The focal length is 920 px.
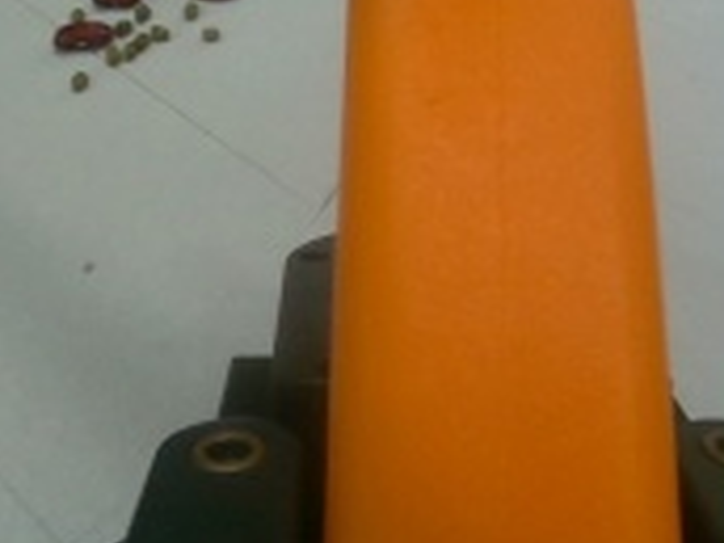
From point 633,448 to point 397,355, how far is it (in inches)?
0.73

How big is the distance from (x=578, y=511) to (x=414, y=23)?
0.042m

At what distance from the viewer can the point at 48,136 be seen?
0.789 feet

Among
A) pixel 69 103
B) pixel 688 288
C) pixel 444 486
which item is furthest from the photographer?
pixel 69 103

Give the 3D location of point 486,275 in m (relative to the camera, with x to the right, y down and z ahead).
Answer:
(0.010, 0.000, 0.071)

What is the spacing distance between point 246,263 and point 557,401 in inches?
6.01

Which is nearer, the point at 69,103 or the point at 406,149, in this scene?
the point at 406,149

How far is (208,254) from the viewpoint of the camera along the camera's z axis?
21.7cm

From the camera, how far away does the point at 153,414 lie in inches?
7.63

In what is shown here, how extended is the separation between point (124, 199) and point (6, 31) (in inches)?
3.11

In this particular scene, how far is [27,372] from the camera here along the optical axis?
0.201m

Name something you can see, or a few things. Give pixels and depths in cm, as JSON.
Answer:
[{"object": "handle", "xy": [498, 275], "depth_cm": 7.1}]

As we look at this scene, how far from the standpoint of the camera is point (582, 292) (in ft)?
0.232

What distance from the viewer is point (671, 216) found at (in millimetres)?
216

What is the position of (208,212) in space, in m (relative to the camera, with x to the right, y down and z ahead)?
(-0.038, -0.014, 0.224)

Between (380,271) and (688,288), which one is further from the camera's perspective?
(688,288)

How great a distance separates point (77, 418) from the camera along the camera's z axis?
0.194 m

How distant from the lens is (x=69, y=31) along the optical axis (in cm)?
26.0
